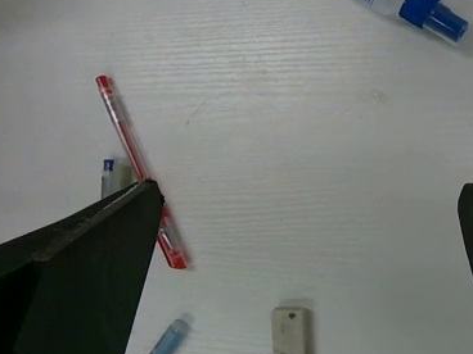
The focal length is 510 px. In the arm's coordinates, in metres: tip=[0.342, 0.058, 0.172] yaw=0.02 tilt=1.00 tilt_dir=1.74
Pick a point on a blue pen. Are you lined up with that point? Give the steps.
Blue pen: at (172, 336)
Where the gripper would land, going straight down: (374, 188)
Gap right in the image ≈ -0.132 m
Gap up in the image ≈ -0.096 m
Image right, in the arm's axes = (cos(yaw), sin(yaw)) = (cos(0.02), sin(0.02)) = (1.000, 0.020)
Image up, in the arm's axes = (-sin(yaw), cos(yaw)) = (-0.020, 1.000)
Move = gap right × image right + gap up × image up = -0.132 × (1.000, 0.020) + (-0.096) × (-0.020, 1.000) = (-0.130, -0.099) m
Goal = tip + move = (0.342, 0.058) + (-0.130, -0.099) = (0.212, -0.041) m
Length of the move = √((-0.130)² + (-0.099)²) = 0.163 m
Lined up (within 0.02 m)? 0.163 ≥ 0.02, so no
